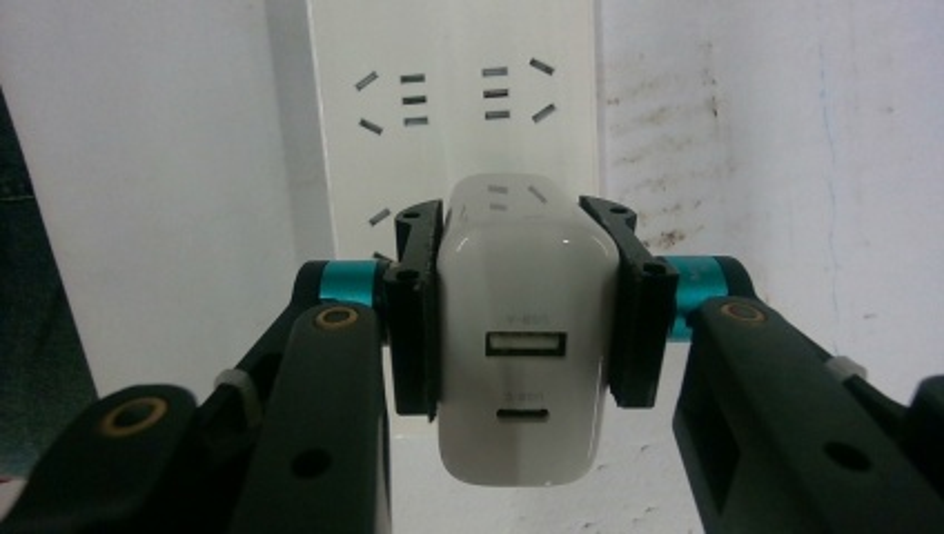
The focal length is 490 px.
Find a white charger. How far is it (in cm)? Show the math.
Location: (528, 256)
Endpoints: (441, 329), (608, 329)
Size in the image = 608 − 441 = 167 px
Real size ≈ 3.2 cm
Depth = focal length × real size / size in the image = 490 × 3.2 / 167 = 9.4 cm
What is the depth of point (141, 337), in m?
0.20
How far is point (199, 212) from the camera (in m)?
0.19
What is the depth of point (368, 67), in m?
0.15
